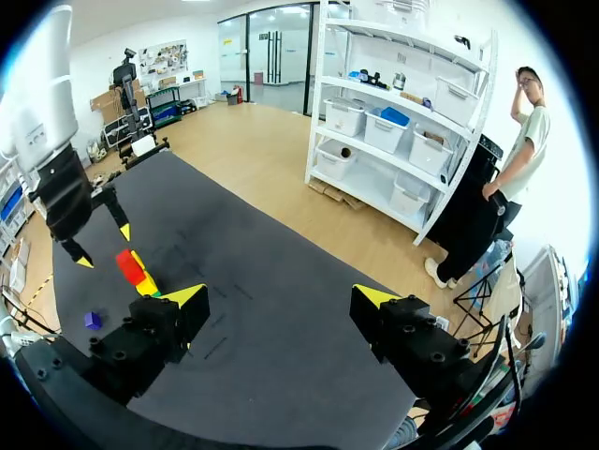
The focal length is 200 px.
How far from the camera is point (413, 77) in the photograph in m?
0.983

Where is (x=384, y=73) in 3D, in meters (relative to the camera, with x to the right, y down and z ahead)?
(0.774, -1.149, 1.118)

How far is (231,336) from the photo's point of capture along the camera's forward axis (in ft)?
0.963

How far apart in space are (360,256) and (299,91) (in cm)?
296.5

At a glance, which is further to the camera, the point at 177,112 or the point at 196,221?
the point at 177,112

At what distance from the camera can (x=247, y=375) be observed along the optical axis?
0.807 feet

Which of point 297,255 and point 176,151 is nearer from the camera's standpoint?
point 297,255

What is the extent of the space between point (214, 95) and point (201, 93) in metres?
0.368

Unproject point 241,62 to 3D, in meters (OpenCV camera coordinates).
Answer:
(-0.884, -3.075, 2.942)

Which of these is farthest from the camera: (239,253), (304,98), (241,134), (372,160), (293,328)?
(304,98)

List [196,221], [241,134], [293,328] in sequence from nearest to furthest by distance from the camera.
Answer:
[293,328] → [196,221] → [241,134]

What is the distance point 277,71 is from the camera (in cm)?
280.7

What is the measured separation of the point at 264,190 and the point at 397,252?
1.183 metres

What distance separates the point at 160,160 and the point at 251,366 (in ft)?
2.621

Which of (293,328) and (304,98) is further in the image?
(304,98)

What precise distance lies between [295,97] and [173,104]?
224.6 cm

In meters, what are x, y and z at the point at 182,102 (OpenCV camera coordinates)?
(-2.019, -2.250, 2.989)

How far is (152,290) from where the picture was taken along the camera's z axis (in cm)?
26.6

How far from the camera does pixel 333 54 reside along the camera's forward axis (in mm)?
2057

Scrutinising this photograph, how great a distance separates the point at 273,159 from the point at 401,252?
4.974 ft

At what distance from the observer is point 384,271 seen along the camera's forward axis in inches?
46.21

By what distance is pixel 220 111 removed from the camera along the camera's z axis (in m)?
3.208

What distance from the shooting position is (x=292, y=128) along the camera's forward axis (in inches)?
103.75
